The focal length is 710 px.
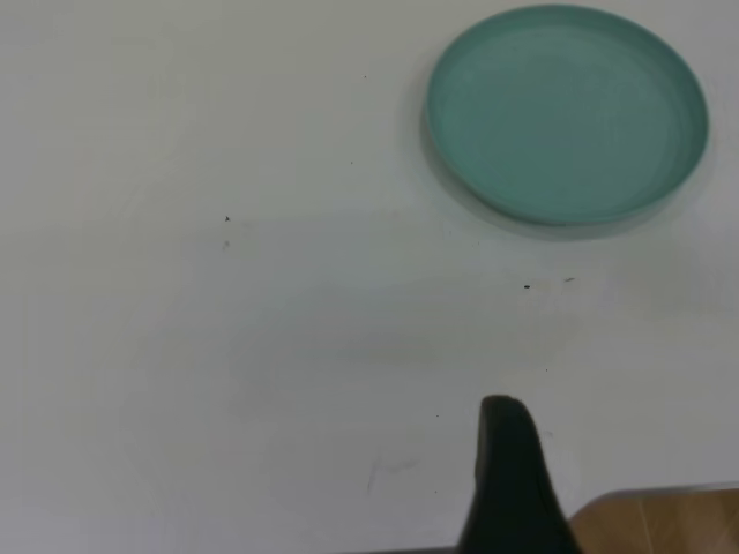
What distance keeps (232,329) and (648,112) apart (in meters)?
0.337

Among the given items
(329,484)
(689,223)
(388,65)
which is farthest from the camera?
(388,65)

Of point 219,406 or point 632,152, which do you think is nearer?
point 219,406

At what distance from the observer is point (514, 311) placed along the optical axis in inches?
18.15

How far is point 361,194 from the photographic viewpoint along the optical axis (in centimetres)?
50.4

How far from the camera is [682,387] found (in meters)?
0.437

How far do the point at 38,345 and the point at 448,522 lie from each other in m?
0.281

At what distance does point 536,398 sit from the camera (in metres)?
0.436

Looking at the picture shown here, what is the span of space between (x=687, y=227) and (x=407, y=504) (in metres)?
0.265

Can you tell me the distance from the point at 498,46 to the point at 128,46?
0.958ft

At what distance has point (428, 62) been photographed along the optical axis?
55.4cm

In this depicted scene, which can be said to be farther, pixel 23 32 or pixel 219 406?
pixel 23 32

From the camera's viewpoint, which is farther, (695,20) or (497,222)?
(695,20)

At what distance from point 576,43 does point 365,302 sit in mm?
270

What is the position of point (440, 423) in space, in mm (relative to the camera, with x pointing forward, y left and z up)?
(431, -38, -84)

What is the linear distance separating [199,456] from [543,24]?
0.407m

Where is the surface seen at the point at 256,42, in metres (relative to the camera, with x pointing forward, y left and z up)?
(0.568, 0.096, 0.195)

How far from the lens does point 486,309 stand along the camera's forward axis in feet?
1.516

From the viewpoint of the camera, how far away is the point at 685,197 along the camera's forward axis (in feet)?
1.623

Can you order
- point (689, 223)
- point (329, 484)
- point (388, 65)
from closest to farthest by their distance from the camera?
point (329, 484) → point (689, 223) → point (388, 65)

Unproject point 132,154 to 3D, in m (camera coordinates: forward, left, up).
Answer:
(0.524, 0.180, 0.097)

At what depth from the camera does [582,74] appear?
0.540 metres

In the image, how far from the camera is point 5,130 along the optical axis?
535 millimetres
